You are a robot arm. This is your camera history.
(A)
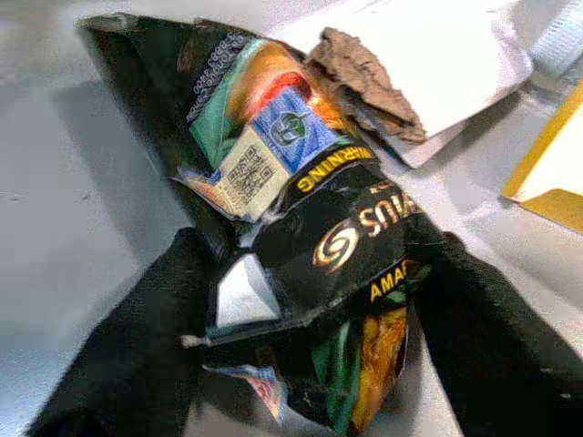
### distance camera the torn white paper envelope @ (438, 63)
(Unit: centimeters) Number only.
11.6

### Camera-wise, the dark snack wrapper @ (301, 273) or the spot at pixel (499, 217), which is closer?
dark snack wrapper @ (301, 273)

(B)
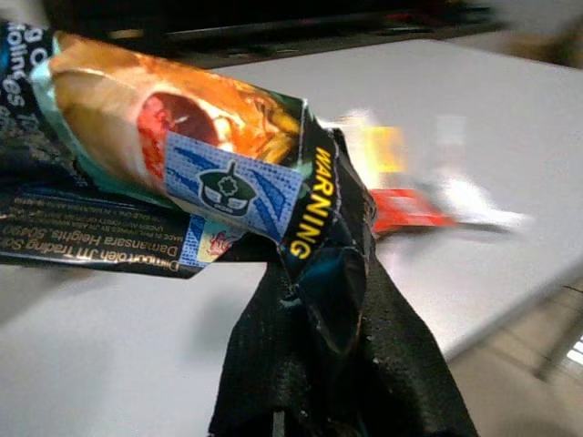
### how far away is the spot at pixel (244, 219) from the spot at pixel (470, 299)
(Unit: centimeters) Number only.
23.8

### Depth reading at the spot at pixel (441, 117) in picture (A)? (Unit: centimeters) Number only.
11.1

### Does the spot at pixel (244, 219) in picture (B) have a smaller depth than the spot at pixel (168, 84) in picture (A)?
yes

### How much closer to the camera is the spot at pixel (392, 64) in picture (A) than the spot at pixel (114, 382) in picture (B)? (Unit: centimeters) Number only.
9.0

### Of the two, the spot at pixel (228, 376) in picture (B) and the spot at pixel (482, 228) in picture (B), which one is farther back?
spot at pixel (482, 228) in picture (B)

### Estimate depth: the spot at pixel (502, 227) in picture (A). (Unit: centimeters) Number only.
11.4

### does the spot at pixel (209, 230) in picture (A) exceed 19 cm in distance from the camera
no

